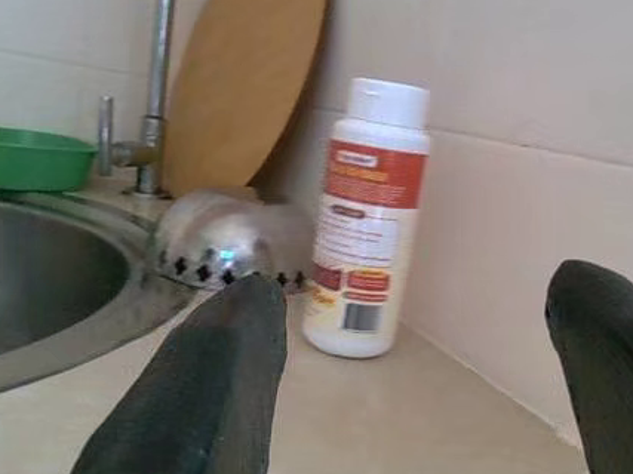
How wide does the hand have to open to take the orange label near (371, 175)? 27 millimeters.
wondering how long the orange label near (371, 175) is 46 millimeters.
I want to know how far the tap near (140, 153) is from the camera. 587 millimeters.
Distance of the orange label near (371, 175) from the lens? 288 millimeters.
